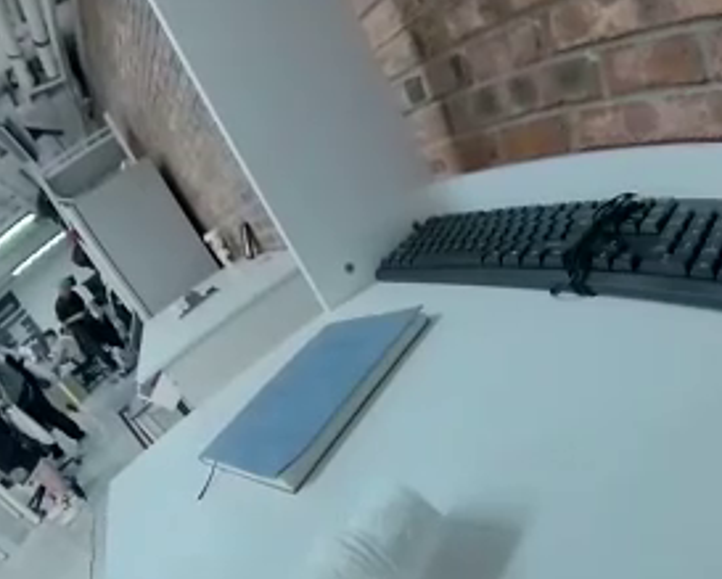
In this image, the depth of the point at column 641, row 331 is roughly 9 in.
The front-to-back separation from the point at column 445, row 294 back to the point at column 96, row 371 is 137 in.
Measured from the camera, the point at column 511, row 498 is 6 in away.
The z-distance from the camera to the point at column 271, row 516 is 9 in.
From the lens, the point at column 591, row 453 is about 6 in away.
The point at column 575, row 387 sits 8 in from the camera.
